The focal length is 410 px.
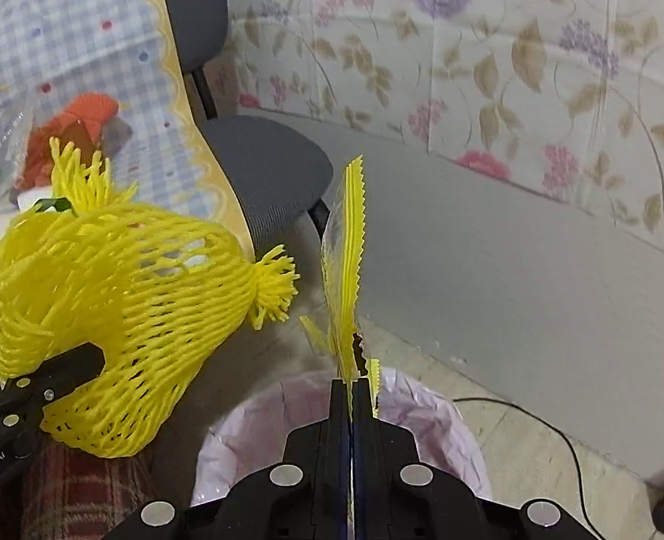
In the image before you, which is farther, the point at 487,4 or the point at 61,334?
the point at 487,4

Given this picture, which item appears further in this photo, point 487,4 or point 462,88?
point 462,88

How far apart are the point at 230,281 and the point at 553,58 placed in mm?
405

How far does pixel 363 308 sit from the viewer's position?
869 mm

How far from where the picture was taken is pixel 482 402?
2.294 feet

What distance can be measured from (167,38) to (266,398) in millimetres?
536

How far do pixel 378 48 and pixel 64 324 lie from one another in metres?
0.524

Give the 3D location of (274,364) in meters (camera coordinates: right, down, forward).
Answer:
(-0.116, 0.186, 0.795)

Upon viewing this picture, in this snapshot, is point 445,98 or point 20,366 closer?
point 20,366

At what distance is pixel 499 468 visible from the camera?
599 millimetres

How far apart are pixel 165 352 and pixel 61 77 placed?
535 millimetres

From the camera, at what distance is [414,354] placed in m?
0.798

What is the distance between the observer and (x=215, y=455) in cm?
36.3

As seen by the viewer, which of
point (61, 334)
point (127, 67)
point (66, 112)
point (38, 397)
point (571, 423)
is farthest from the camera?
point (571, 423)

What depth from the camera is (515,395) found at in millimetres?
663

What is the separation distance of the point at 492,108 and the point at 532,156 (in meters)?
0.077

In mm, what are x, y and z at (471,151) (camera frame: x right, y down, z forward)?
(182, -158, 502)

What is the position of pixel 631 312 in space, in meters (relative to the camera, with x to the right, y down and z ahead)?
(0.389, 0.050, 0.428)

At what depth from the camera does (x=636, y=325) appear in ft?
1.410

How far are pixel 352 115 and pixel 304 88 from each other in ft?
0.367

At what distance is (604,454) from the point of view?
0.560 metres

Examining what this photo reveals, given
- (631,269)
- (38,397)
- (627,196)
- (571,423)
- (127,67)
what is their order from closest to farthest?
(38,397) < (627,196) < (631,269) < (127,67) < (571,423)

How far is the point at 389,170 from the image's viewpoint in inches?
24.51
